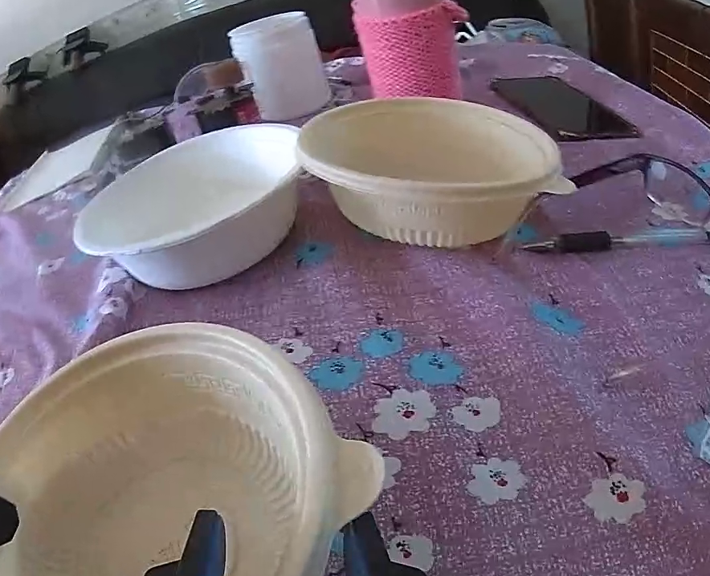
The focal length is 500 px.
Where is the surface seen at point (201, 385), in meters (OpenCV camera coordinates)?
(-0.051, 0.032, 0.156)

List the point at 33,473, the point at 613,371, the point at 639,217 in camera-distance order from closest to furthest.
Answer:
the point at 33,473 → the point at 613,371 → the point at 639,217

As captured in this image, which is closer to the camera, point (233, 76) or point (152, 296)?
point (152, 296)

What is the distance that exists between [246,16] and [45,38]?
0.791 metres

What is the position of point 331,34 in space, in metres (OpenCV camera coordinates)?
(-0.042, -0.771, 1.348)

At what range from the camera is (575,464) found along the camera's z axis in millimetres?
154

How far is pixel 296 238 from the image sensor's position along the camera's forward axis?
296 millimetres

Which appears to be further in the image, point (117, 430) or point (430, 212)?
point (430, 212)

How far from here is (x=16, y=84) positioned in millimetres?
1361

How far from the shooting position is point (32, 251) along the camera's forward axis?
39.6cm

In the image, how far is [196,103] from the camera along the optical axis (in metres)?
0.442

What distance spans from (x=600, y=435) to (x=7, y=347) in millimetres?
352

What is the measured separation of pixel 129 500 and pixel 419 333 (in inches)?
5.50

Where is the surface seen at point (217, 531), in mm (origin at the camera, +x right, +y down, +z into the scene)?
(-30, 53, 96)

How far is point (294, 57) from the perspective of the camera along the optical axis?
0.459 m

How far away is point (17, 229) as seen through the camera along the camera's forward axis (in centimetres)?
46.5

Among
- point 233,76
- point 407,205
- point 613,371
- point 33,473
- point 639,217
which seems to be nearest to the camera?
point 33,473

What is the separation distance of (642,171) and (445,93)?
0.563 feet

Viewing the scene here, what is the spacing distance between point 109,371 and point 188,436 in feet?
0.125

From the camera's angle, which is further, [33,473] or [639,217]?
[639,217]

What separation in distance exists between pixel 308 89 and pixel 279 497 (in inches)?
17.48

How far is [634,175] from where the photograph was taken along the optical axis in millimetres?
303

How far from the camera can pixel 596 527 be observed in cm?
13.5
